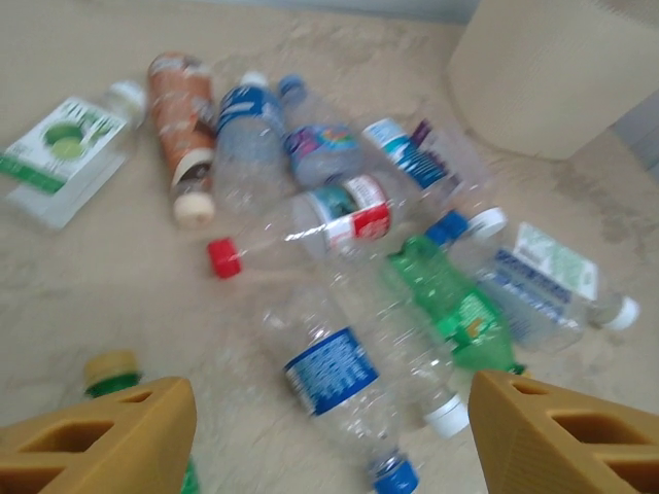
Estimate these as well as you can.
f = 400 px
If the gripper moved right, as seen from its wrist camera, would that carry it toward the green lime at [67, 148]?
no
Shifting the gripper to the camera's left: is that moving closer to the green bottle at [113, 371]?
yes
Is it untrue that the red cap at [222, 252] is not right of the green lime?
yes
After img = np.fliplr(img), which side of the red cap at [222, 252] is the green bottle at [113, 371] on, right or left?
right
